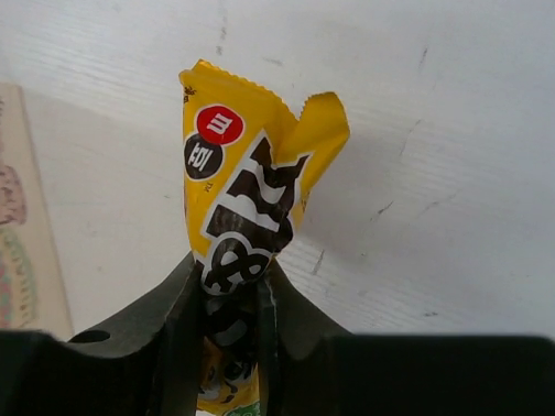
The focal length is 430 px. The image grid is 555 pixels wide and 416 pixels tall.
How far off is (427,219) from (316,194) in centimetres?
5.7

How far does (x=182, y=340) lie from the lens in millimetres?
92

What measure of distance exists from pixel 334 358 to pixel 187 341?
7.3 cm

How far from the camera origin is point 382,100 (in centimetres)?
21.7

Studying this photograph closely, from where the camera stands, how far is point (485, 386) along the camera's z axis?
0.105 feet

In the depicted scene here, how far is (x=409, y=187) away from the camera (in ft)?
0.72

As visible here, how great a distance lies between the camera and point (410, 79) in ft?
0.70

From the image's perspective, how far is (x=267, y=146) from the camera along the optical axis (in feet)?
0.39

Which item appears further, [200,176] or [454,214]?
[454,214]

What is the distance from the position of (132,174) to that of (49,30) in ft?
0.33

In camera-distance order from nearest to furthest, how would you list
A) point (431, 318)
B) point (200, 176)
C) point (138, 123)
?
point (200, 176) → point (431, 318) → point (138, 123)

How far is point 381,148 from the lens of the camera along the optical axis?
0.722ft

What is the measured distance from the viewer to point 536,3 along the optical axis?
197 millimetres

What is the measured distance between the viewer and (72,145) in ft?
0.85

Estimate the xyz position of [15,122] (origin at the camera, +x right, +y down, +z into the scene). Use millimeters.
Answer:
(-164, -54, 260)

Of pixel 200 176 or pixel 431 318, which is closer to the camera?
pixel 200 176

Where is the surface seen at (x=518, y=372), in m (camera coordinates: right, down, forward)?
(0.018, 0.012, 0.033)

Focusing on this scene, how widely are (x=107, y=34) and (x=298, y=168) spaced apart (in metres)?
0.18

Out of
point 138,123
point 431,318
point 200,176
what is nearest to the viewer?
point 200,176

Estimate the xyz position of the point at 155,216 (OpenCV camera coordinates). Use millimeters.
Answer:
(-73, 5, 253)

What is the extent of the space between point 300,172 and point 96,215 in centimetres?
18.5

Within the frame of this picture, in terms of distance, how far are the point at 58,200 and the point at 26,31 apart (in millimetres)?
106
